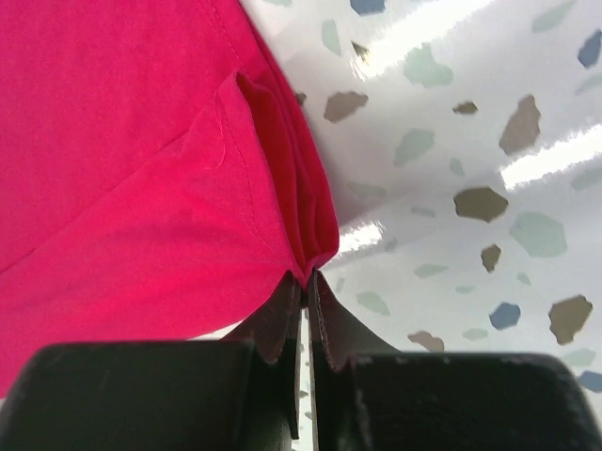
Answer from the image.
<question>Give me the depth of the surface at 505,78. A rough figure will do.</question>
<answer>Somewhere near 14 centimetres.</answer>
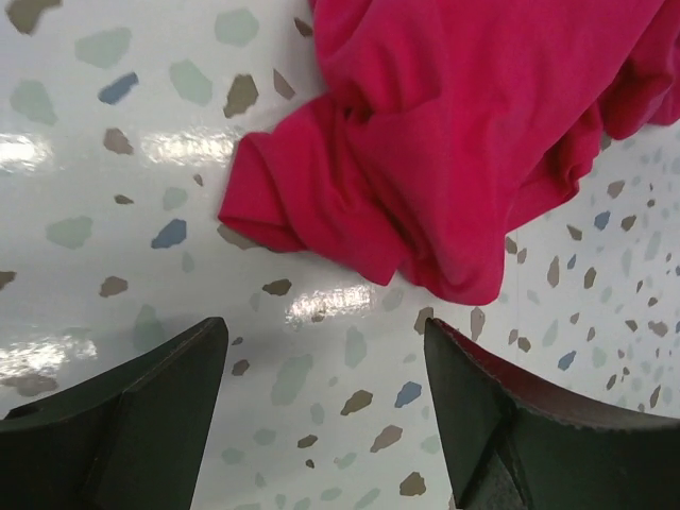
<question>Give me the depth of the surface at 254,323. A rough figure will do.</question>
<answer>Somewhere near 19 centimetres.</answer>
